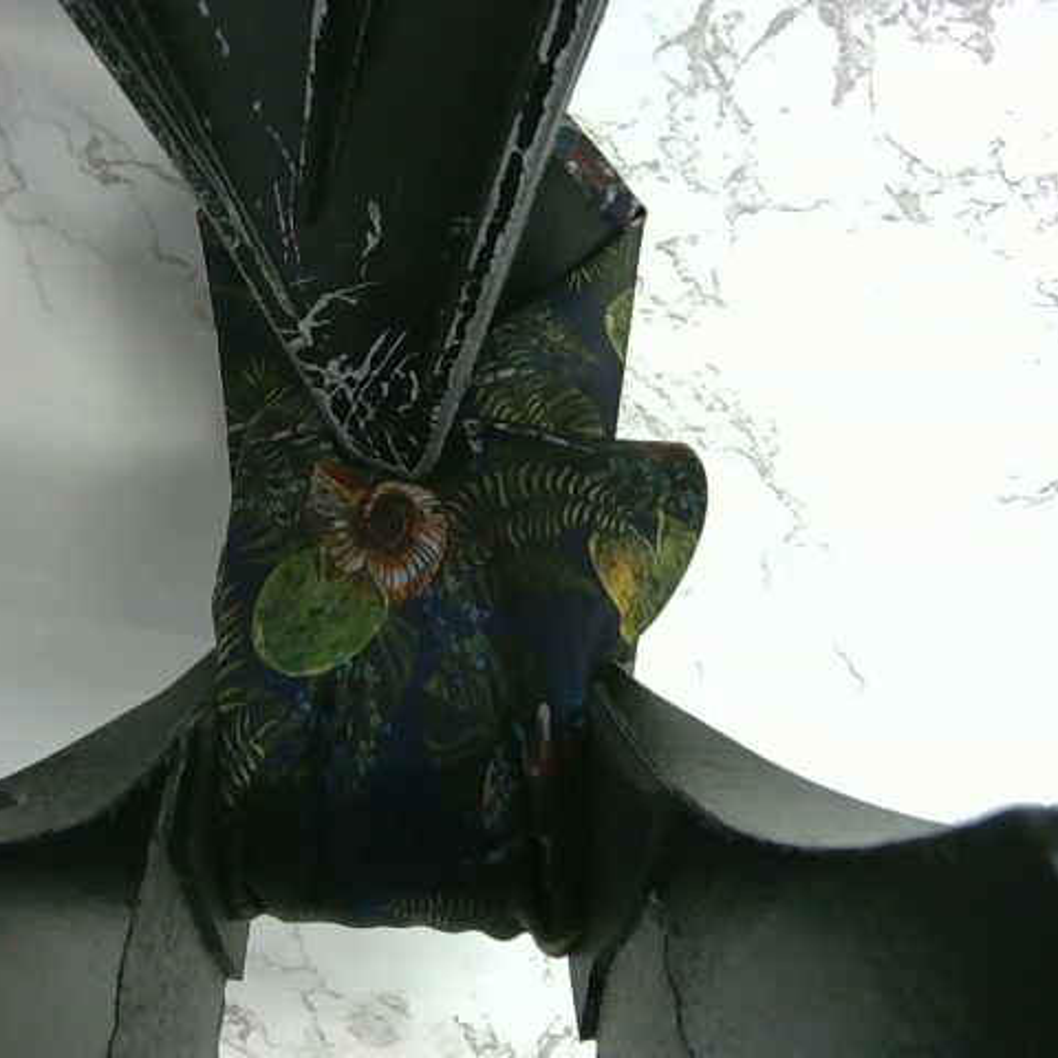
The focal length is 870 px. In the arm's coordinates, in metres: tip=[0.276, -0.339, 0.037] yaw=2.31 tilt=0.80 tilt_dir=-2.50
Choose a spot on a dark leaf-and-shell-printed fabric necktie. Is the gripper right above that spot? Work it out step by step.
Dark leaf-and-shell-printed fabric necktie: pixel (417, 633)
Spot straight below the gripper: (409, 640)
Offset right in the picture ≈ -0.003 m
Offset up in the picture ≈ 0.010 m
Picture right, in the arm's axes = (cos(yaw), sin(yaw)) = (cos(2.31), sin(2.31)) = (-0.674, 0.739)
Picture up, in the arm's axes = (-sin(yaw), cos(yaw)) = (-0.739, -0.674)
Move = offset right · picture right + offset up · picture up = -0.003 · (-0.674, 0.739) + 0.010 · (-0.739, -0.674) = (-0.005, -0.009) m
Goal = tip + move = (0.276, -0.339) + (-0.005, -0.009) = (0.271, -0.348) m
Length of the move = √((-0.005)² + (-0.009)²) = 0.010 m
Lined up (within 0.02 m)? 0.010 < 0.02, so yes
